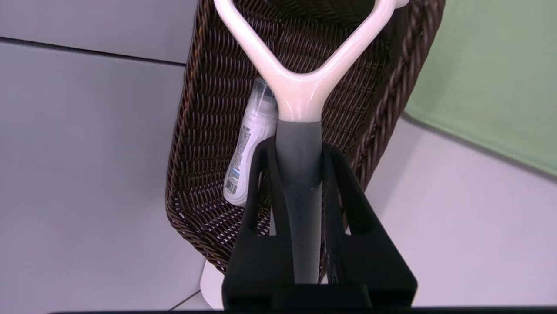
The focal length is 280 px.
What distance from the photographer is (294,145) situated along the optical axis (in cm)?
11.0

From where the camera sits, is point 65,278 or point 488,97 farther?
point 65,278

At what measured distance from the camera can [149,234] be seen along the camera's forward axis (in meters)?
0.348

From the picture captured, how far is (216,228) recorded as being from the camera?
1.072 feet

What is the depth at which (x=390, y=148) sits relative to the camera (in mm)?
280

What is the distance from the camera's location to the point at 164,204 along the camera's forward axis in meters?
0.346

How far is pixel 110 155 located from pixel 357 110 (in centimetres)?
24.2

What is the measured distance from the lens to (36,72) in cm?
19.3

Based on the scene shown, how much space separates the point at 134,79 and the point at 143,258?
0.233 m

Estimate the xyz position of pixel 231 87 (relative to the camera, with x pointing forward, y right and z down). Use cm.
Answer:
(30.9, -5.2, -7.9)

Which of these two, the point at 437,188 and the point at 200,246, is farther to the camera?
the point at 200,246

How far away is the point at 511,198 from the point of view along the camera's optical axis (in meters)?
0.228

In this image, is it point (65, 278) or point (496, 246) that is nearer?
point (496, 246)

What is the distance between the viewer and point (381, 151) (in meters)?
0.189

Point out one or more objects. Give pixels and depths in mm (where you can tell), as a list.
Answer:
- white bottle [250,152]
- peeler [300,87]: 106 mm

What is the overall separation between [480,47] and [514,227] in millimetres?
150

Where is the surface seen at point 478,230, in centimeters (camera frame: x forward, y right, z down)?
(24.4, 17.7, 6.3)

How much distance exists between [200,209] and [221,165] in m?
0.059
